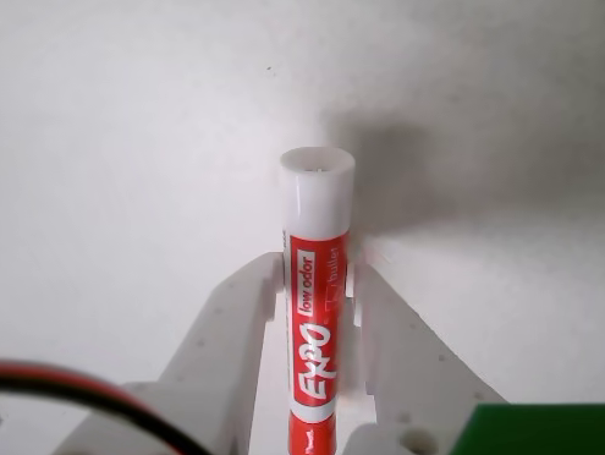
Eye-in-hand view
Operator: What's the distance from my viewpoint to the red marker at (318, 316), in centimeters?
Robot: Approx. 14.0 centimeters
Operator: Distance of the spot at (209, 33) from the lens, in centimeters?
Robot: Approx. 12.3 centimeters
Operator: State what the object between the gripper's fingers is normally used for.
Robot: writing on whiteboards
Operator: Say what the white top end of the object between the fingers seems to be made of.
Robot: hard plastic
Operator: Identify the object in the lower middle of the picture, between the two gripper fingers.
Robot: It is a red and white Expo dry-erase marker.
